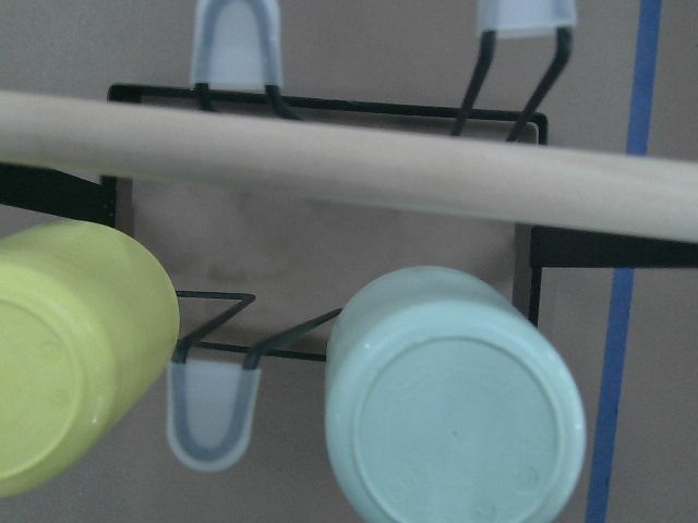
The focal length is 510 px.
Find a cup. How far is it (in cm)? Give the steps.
Location: (454, 414)
Edges: (326, 394), (578, 394)
Span in pixels = 578 - 326 = 252 px
Physical span: about 5.5 cm
Depth = focal length * physical span / span in pixels = 510 * 5.5 / 252 = 11.1 cm
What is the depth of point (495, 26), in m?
0.107
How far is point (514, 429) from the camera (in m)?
0.109
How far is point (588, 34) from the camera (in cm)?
26.0
